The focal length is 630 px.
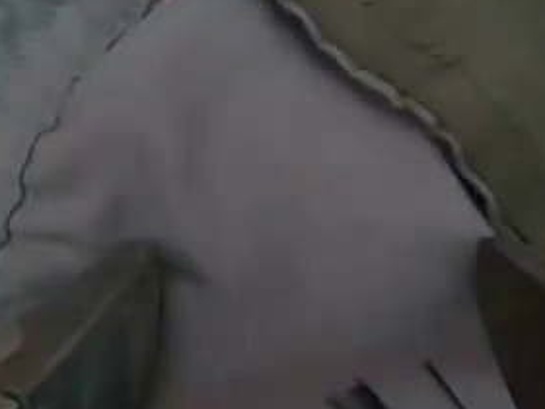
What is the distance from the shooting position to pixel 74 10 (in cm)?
11.8

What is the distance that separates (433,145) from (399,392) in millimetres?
45

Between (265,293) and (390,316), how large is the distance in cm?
2.3

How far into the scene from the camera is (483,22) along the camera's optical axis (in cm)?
10.6

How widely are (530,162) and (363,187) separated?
2.8cm

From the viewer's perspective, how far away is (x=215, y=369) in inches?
4.58

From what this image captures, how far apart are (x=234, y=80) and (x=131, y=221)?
0.104ft

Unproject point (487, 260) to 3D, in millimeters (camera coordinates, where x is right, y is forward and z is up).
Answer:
(34, 102, -9)

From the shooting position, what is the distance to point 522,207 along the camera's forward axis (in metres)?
0.108

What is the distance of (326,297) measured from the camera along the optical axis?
0.114 meters

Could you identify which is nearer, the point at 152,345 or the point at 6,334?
the point at 6,334

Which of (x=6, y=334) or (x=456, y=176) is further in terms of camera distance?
(x=456, y=176)

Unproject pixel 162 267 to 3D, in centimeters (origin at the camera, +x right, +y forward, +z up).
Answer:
(-2.0, 11.5, -1.1)

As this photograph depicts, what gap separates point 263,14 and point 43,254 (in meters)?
0.059

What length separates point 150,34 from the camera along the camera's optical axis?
0.114 meters

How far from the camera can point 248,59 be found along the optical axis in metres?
0.113

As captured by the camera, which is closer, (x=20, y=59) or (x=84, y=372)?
(x=84, y=372)

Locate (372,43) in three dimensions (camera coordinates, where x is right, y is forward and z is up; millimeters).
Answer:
(17, 106, 27)

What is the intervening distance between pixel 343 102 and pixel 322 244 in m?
0.026

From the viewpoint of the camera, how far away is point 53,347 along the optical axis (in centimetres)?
6.7

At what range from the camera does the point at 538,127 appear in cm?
10.6
